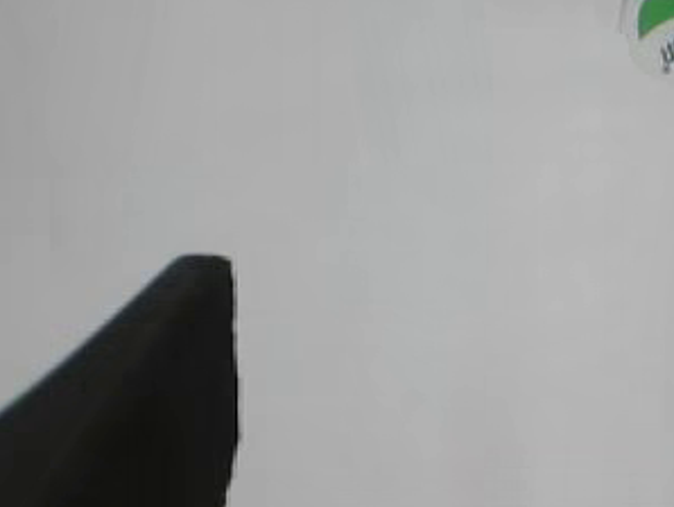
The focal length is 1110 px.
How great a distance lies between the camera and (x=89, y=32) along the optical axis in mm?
305

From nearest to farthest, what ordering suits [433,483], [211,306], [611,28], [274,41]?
[211,306], [611,28], [274,41], [433,483]

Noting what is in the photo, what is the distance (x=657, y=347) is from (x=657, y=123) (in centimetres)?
6.2

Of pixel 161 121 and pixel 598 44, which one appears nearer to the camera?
pixel 598 44

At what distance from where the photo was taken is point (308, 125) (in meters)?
0.297

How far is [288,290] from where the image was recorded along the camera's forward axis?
0.318m

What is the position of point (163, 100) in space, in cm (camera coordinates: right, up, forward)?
(-4.7, 4.1, 30.6)

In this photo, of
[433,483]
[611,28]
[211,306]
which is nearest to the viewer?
[211,306]

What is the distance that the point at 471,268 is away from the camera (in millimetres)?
298

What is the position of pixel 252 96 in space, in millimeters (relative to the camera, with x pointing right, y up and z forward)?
(-23, 42, 298)

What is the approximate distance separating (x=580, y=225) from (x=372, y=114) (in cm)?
6.2

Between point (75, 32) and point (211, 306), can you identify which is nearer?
point (211, 306)

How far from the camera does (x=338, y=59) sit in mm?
286

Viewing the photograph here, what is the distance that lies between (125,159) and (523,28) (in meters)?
0.118

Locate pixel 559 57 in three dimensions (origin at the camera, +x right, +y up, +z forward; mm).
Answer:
(55, 48, 268)

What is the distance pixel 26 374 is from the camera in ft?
1.167

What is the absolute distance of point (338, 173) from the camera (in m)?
0.299

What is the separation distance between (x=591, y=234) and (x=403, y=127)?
0.056 m

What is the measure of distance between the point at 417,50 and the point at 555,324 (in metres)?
0.082

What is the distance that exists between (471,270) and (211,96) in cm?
8.4

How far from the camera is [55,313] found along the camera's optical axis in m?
0.344

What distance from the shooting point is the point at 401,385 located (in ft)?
1.046

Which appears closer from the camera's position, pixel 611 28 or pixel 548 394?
pixel 611 28
